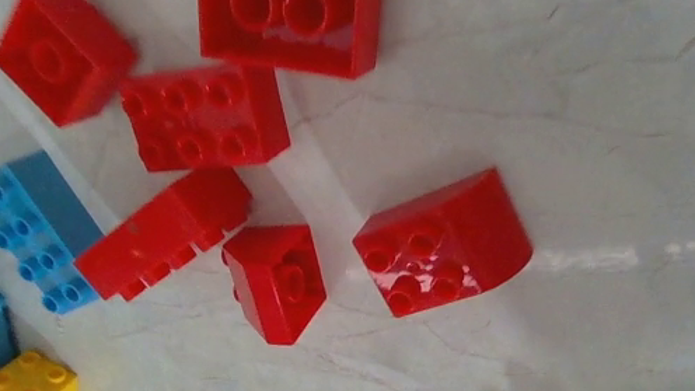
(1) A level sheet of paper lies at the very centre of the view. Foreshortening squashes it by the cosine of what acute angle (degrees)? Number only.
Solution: 30
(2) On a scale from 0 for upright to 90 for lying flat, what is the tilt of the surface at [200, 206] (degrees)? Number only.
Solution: 7
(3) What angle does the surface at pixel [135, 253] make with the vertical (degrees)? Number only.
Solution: 89
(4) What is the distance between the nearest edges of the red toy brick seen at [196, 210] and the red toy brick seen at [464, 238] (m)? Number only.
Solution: 0.05
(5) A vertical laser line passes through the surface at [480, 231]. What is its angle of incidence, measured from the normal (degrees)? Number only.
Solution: 47
